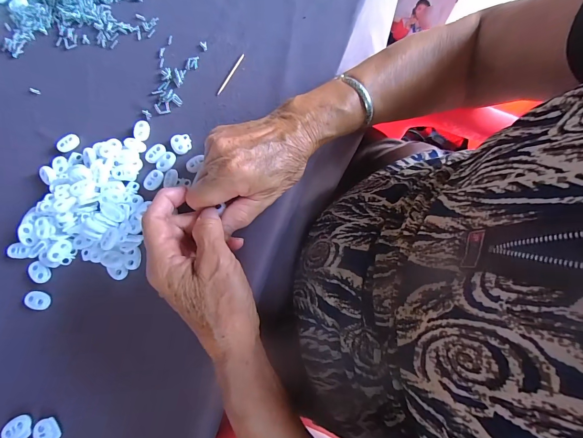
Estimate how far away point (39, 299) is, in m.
0.276
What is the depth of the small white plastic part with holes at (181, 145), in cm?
31.7
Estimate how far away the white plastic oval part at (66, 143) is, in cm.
32.2
